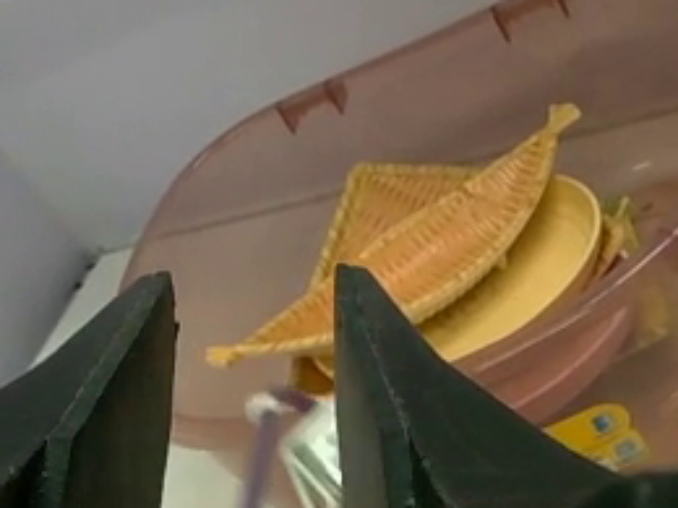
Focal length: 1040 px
(1) How far is the bin located at column 676, row 74 from me, looking through this camera? (Use "null" if it's out of view.)
Solution: Looks like 26.4 in.
